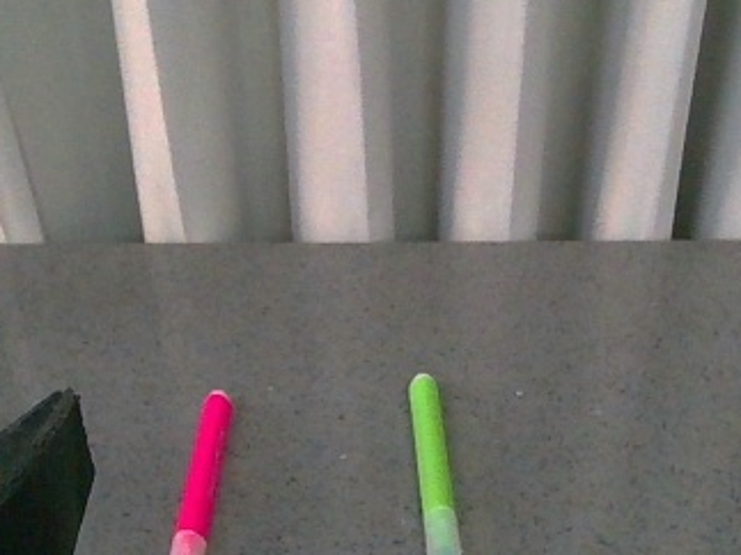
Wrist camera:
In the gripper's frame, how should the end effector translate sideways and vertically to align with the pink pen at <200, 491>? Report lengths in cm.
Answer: 9.2 cm left, then 26.6 cm down
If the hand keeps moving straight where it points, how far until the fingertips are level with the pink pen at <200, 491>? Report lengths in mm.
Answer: About 239 mm
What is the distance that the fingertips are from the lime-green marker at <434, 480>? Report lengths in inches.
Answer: About 14.2 in
